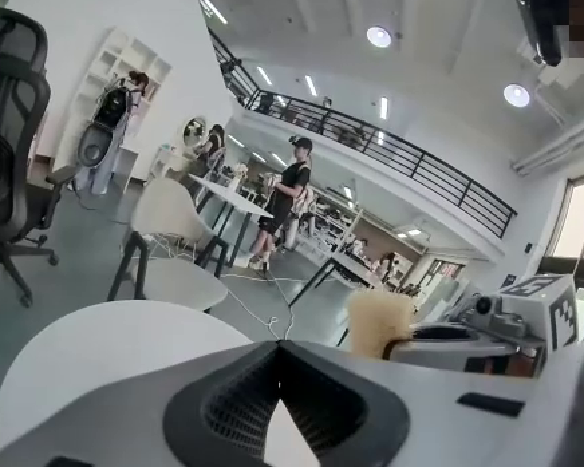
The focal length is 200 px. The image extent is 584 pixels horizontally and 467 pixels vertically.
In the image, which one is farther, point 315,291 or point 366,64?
point 366,64

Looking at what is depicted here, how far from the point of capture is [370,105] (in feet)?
13.99

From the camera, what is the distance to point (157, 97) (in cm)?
223.2

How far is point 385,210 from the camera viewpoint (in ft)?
16.59

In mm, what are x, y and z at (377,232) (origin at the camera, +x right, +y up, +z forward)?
(2186, 39, 5045)

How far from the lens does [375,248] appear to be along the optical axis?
16.295 feet

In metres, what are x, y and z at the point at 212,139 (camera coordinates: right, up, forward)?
(-1.274, 1.544, 2.966)

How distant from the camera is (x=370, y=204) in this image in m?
5.18

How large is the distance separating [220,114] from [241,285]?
3454 millimetres

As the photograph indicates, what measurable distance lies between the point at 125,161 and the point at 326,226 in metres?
3.95

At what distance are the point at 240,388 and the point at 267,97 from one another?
6.74m

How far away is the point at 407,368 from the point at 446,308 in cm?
499.9

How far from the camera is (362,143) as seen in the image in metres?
4.60

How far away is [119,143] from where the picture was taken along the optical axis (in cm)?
174.3

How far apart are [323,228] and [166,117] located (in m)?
3.69

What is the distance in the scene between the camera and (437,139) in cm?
392.4

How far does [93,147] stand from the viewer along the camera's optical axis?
1.43m

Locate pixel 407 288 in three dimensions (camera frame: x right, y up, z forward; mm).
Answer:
(3010, -1398, 4816)

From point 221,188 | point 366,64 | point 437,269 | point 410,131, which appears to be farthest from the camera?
point 437,269

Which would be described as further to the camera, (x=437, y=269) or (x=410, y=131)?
(x=437, y=269)

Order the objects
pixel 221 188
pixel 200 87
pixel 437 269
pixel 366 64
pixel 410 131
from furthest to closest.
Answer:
1. pixel 437 269
2. pixel 410 131
3. pixel 366 64
4. pixel 200 87
5. pixel 221 188

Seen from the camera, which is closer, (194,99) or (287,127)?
(194,99)

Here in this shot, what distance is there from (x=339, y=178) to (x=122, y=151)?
183.96 inches
